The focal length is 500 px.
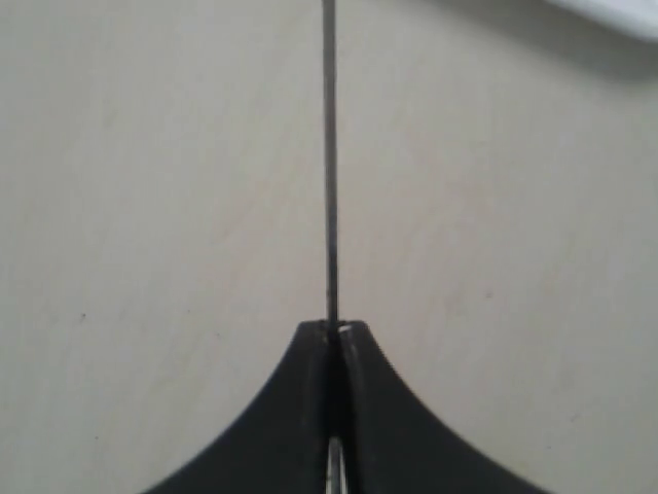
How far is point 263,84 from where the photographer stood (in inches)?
8.24

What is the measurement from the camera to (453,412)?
220 mm

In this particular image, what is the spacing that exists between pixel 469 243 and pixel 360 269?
0.153ft

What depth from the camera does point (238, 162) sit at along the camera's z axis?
0.701 ft

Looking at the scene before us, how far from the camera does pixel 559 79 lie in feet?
0.661

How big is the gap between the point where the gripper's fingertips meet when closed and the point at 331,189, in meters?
0.104

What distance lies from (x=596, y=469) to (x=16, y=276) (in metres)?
0.266

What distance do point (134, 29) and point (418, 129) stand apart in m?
0.124

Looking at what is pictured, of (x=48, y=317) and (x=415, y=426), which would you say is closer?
(x=415, y=426)

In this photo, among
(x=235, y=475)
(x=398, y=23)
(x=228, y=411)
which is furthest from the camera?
(x=228, y=411)

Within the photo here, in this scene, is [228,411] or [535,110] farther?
[228,411]

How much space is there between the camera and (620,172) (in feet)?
0.669

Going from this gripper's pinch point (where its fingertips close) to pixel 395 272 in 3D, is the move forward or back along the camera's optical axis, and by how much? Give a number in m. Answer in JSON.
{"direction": "forward", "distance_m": 0.095}

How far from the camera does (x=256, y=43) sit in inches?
8.17

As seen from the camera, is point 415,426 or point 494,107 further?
point 494,107

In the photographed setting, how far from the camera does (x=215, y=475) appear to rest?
0.202 ft

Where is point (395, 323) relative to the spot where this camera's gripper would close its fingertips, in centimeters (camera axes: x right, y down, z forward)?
(2.8, 1.1, 9.8)

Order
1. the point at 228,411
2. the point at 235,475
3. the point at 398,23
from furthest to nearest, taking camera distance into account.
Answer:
the point at 228,411, the point at 398,23, the point at 235,475

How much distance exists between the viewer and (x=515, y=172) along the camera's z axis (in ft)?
0.678

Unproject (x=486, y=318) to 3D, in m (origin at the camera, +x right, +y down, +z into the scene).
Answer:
(0.067, 0.040, 0.214)

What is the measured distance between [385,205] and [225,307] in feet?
0.270

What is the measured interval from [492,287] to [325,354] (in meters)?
0.134

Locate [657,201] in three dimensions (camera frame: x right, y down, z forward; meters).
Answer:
(0.132, -0.009, 0.204)

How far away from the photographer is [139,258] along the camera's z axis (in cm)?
22.2

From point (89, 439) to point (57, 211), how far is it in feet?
0.344

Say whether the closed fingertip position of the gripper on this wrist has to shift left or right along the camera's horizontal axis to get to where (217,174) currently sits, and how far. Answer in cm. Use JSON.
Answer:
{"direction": "left", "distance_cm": 4.8}

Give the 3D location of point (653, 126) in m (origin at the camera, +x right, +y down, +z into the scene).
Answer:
(0.128, -0.039, 0.201)
